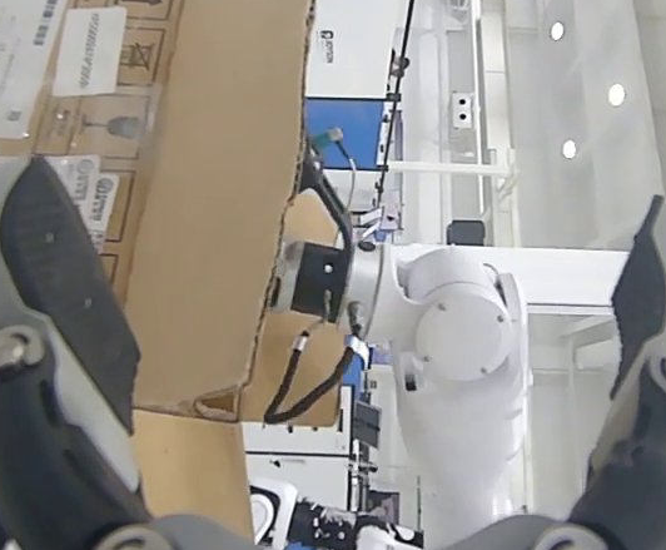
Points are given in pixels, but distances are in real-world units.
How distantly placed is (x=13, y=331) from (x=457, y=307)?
383mm

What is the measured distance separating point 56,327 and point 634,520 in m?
0.079

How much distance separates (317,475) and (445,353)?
3082 mm

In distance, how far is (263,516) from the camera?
96.70 inches

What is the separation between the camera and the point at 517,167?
6610 millimetres

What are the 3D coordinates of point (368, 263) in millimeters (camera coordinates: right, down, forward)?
(28, -9, 458)

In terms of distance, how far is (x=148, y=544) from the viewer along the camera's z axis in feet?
0.220

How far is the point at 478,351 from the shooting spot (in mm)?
444

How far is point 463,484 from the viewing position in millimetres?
480

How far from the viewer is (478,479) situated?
47.7 centimetres

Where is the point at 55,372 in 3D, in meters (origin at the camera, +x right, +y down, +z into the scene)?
(-0.037, 0.013, 0.083)

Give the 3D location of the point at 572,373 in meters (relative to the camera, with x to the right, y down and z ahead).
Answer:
(2.536, 1.043, 6.461)

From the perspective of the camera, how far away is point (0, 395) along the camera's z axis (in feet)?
0.257

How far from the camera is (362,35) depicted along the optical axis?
11.644 feet

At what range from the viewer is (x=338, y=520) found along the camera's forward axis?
253.5 cm
